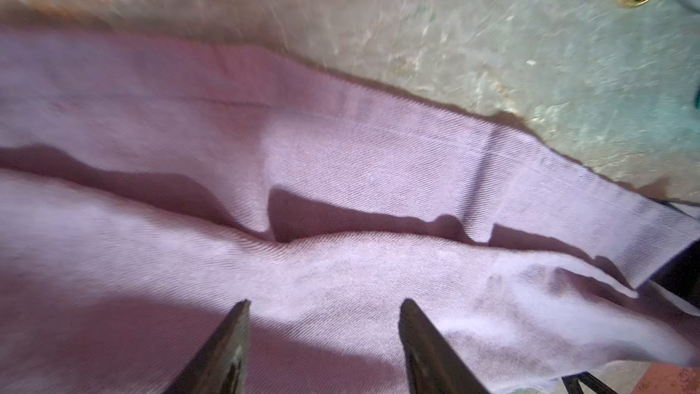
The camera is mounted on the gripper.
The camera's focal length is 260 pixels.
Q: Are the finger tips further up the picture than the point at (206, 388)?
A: yes
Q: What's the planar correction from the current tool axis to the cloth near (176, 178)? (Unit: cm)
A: left 6.7, then up 3.0
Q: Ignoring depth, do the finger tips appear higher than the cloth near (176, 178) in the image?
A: no
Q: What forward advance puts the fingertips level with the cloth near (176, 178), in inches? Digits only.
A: 1.6
